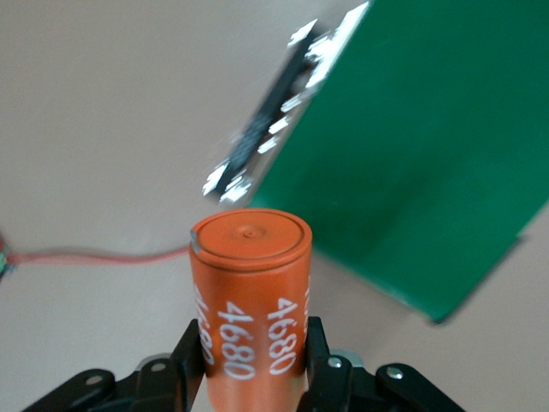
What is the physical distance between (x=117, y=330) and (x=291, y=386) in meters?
0.261

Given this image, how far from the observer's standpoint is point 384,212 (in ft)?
0.662

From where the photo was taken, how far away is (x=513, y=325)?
28.8 cm

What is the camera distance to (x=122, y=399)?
10.5cm

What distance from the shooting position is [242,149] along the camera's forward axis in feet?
0.676

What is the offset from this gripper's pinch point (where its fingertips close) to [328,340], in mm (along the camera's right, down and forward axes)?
(58, 59, 144)

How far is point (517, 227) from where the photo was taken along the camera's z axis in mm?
193

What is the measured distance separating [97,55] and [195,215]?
5.76 inches

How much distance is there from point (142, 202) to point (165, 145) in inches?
2.18

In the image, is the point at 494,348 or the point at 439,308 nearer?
the point at 439,308

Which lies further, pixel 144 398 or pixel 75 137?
pixel 75 137

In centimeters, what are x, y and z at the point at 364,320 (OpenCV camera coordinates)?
(7.9, 10.0, 29.9)

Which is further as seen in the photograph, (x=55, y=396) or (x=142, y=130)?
(x=142, y=130)

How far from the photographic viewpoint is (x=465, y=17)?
0.549ft

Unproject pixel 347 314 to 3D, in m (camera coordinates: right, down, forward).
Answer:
(0.064, 0.095, 0.299)

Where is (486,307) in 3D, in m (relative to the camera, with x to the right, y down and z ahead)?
(0.182, 0.085, 0.286)

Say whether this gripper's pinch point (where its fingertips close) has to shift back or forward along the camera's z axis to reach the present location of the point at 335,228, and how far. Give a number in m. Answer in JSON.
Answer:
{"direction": "forward", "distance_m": 0.044}

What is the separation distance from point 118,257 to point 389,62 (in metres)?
0.270

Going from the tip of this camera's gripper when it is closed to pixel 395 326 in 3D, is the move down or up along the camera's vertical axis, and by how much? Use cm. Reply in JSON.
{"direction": "down", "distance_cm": 4.3}

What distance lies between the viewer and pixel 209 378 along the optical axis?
13.6 cm

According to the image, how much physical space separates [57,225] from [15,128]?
88mm

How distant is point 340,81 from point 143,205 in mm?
195

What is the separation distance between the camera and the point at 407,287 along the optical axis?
21.5cm

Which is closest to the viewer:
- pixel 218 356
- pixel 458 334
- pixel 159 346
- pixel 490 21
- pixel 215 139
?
pixel 218 356

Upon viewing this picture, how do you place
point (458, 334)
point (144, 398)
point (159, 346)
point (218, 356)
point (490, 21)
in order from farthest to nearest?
point (159, 346), point (458, 334), point (490, 21), point (218, 356), point (144, 398)

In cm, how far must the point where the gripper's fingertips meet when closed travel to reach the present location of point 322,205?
8.5

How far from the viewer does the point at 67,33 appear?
254 mm
